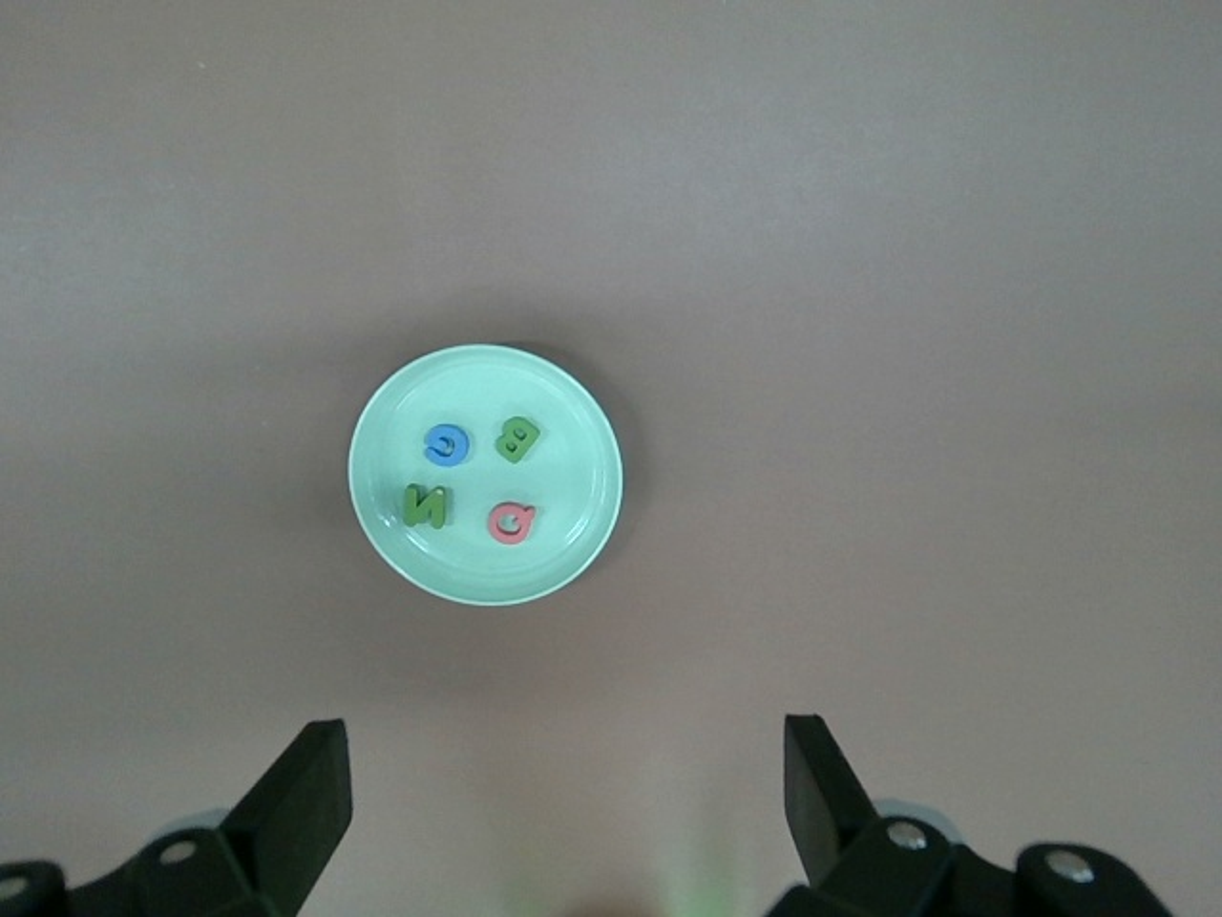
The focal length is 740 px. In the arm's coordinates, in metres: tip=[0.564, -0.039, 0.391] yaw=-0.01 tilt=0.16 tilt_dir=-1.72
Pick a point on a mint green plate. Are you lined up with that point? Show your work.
Mint green plate: at (573, 459)
Spot straight below the gripper: (606, 399)
Offset right in the picture ≈ -0.025 m
Offset up in the picture ≈ -0.044 m
Picture right, in the arm's axes = (cos(yaw), sin(yaw)) = (cos(-0.01), sin(-0.01)) = (1.000, -0.010)
Picture up, in the arm's axes = (-sin(yaw), cos(yaw)) = (0.010, 1.000)
Move = offset right × picture right + offset up × picture up = -0.025 × (1.000, -0.010) + (-0.044) × (0.010, 1.000) = (-0.025, -0.044) m
Goal = tip + move = (0.564, -0.039) + (-0.025, -0.044) = (0.539, -0.083) m
Length of the move = √((-0.025)² + (-0.044)²) = 0.051 m
Lined up (within 0.02 m)? 0.051 ≥ 0.02, so no
